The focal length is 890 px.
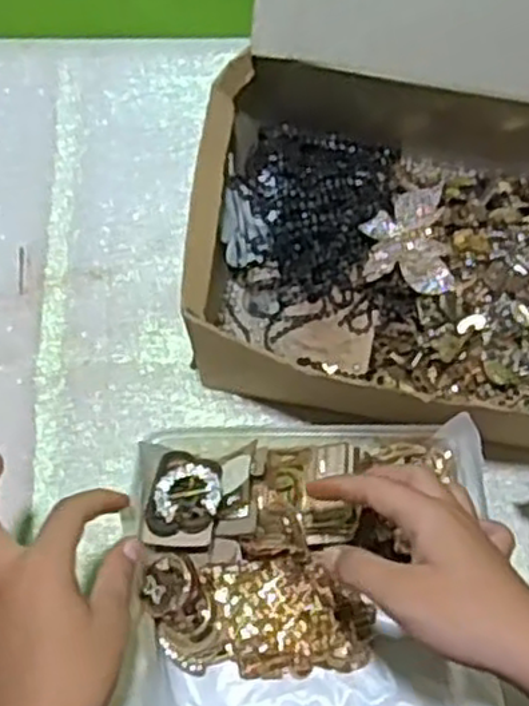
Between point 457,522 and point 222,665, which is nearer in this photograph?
point 457,522

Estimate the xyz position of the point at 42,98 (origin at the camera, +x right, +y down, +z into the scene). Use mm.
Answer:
(-163, -186, 694)

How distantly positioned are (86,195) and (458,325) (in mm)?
287

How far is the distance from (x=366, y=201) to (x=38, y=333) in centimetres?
24.2

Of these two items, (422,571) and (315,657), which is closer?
(422,571)

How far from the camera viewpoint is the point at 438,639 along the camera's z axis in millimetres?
373

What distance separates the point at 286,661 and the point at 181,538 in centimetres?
9.5

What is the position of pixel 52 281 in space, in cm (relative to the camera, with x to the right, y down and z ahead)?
(-14.6, -4.7, 63.8)

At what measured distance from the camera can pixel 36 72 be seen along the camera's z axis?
0.700 m

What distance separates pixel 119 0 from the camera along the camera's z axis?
2.154 feet

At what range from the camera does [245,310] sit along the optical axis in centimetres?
61.6

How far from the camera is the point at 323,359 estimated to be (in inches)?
23.31

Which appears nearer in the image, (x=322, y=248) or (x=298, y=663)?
(x=298, y=663)

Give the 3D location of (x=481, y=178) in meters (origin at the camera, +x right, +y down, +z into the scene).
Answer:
(0.156, -0.123, 0.640)

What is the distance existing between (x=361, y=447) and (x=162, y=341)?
6.68 inches

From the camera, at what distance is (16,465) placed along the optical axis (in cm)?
58.6

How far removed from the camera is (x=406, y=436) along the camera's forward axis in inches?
20.72

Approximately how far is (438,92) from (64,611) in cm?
38.7

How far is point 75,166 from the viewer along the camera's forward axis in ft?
2.218

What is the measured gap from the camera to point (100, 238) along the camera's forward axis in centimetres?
65.3

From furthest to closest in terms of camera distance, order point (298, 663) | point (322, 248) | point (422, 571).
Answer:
1. point (322, 248)
2. point (298, 663)
3. point (422, 571)

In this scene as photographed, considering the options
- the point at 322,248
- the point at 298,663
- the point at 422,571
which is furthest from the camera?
the point at 322,248

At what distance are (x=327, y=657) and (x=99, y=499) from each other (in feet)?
0.555
